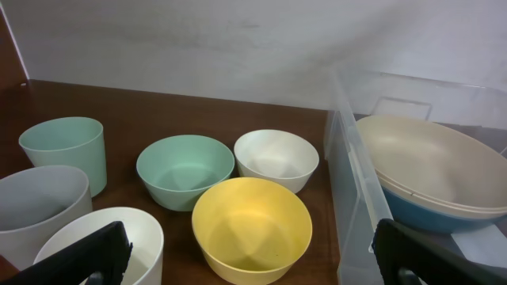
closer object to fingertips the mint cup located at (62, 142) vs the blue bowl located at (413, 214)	The blue bowl.
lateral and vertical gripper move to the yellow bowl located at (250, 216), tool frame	Left 0.004 m and down 0.142 m.
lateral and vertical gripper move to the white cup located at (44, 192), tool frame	Left 0.196 m and down 0.075 m.
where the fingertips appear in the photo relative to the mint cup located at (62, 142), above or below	Below.
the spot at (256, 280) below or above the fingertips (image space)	Below.
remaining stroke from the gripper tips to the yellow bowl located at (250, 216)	0.167 m.
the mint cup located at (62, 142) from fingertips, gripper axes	Left 0.236 m, down 0.064 m and forward 0.209 m.
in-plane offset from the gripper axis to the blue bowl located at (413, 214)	Right 0.179 m and down 0.126 m.
